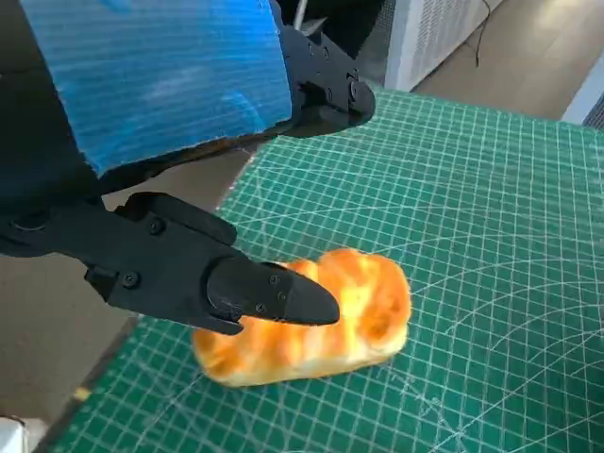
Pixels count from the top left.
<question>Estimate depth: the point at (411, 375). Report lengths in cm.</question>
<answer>About 19.7cm.</answer>
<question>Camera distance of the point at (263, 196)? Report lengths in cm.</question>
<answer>About 28.1cm.</answer>
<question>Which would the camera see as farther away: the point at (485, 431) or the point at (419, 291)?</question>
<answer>The point at (419, 291).</answer>
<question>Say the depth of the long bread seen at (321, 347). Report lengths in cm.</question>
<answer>About 17.4cm.</answer>
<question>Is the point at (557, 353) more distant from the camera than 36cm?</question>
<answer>Nope.</answer>
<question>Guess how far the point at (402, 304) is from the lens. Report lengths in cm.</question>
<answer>About 18.0cm.</answer>
